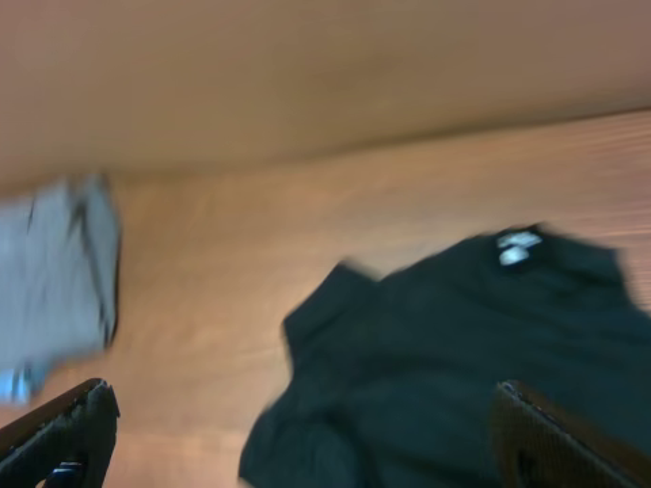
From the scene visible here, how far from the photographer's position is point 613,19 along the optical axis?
17.55 inches

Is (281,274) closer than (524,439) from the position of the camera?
No

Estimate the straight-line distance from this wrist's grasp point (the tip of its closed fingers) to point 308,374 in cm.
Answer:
43.5

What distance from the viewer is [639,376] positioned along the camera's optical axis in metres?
0.449

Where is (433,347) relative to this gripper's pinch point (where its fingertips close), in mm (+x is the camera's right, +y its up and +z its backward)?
(125, -82, -405)

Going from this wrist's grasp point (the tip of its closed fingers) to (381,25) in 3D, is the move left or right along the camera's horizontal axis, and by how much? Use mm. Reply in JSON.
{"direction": "right", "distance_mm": 60}

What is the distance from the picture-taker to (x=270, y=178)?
0.643 m

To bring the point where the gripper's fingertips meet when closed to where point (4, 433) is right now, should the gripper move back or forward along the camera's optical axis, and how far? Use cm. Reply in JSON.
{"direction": "back", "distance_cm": 3.0}

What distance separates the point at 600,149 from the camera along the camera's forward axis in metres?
0.561

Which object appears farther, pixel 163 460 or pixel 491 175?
pixel 491 175

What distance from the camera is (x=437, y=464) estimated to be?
451mm

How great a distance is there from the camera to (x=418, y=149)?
2.010 ft

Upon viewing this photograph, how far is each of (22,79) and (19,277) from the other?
0.256 meters

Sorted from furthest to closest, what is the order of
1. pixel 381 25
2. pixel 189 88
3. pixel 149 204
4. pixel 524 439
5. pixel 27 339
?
1. pixel 149 204
2. pixel 27 339
3. pixel 189 88
4. pixel 381 25
5. pixel 524 439

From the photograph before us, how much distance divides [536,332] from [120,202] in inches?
24.01

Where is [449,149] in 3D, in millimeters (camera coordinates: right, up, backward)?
(167, 127, -603)

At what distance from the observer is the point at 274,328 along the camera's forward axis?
54.5 cm

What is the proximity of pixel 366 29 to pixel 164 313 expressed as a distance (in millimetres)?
427

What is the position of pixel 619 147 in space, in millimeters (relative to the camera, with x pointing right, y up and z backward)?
(361, 120, -558)

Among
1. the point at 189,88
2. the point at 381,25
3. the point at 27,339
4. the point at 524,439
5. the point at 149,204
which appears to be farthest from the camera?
the point at 149,204

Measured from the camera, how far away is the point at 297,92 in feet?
1.696

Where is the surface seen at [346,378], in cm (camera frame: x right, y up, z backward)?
(2.3, -15.3, -50.3)

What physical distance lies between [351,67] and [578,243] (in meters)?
0.323

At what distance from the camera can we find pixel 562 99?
55.7 cm

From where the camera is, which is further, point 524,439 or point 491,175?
point 491,175

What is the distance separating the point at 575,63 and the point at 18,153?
73.3 centimetres

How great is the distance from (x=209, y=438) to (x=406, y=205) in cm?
37.4
